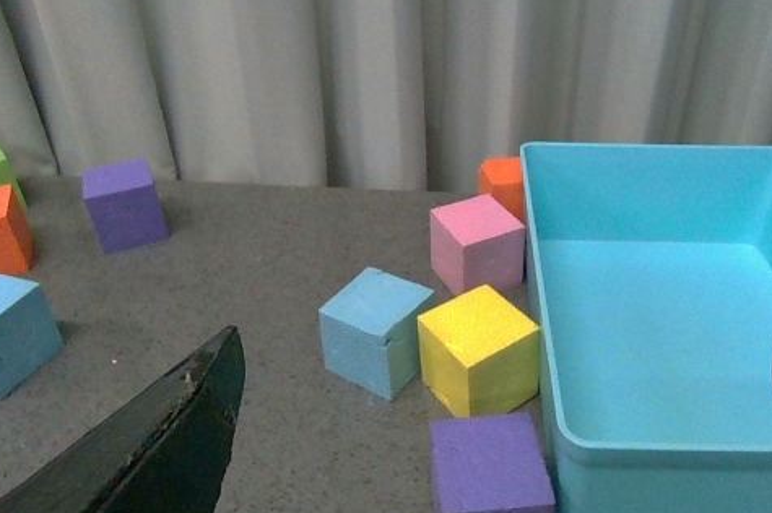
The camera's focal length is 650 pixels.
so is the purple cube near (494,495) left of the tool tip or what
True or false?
False.

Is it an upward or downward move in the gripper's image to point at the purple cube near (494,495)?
Down.

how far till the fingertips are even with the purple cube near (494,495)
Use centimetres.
12.7 centimetres.

